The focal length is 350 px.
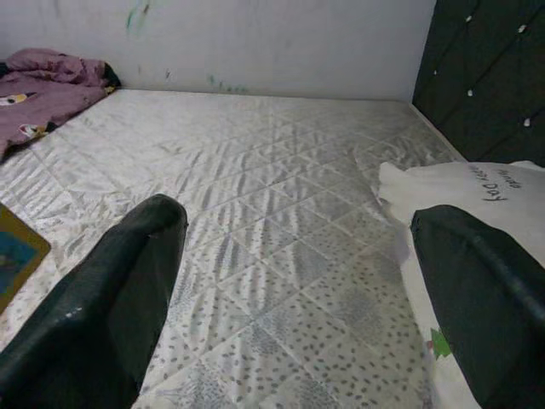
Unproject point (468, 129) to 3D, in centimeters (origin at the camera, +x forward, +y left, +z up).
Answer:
(100.6, -56.6, 20.9)

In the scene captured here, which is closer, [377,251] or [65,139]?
[377,251]

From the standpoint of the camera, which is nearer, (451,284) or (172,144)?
(451,284)

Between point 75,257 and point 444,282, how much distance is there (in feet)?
2.256

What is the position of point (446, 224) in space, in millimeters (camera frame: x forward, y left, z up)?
(87, -43, -6)

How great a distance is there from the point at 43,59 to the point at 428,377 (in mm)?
1669

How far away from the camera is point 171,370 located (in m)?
0.464

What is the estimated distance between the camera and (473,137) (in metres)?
0.979

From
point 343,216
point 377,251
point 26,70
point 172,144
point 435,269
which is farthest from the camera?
point 26,70

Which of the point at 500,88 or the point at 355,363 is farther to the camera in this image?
the point at 500,88

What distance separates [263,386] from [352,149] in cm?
77.5

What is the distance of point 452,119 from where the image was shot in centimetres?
110.1

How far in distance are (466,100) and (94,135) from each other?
113.8 cm

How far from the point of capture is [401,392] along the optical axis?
1.484 ft

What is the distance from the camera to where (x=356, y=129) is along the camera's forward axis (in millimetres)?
1194

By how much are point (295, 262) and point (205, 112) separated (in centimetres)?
83.2

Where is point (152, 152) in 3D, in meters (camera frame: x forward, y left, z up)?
(0.997, 0.346, 0.141)

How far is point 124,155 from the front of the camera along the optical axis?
0.978 meters

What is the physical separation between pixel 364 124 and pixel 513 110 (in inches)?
18.89

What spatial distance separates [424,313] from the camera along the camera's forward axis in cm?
46.2

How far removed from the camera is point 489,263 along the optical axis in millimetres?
70

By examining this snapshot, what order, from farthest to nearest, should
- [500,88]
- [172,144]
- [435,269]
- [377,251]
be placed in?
[172,144]
[500,88]
[377,251]
[435,269]

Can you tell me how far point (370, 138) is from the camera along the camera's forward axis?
1.137 m
